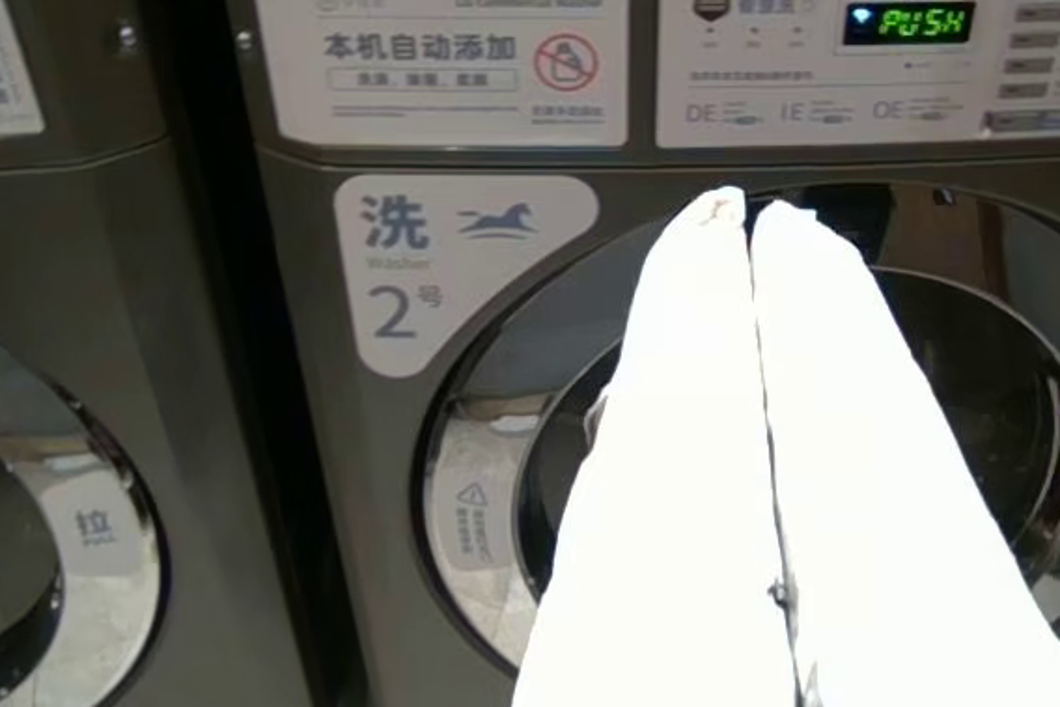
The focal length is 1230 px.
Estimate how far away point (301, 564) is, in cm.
98.3
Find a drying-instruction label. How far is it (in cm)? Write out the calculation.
Pixel: (432, 55)
Endpoints: (264, 51), (625, 59)
Size in the image = √((625 − 264)² + (59 − 51)²) = 361 px
True size ≈ 18.9 cm
Distance = focal length × true size / size in the image = 1230 × 18.9 / 361 = 64.4 cm
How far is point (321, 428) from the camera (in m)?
0.83
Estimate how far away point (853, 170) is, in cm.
69.4
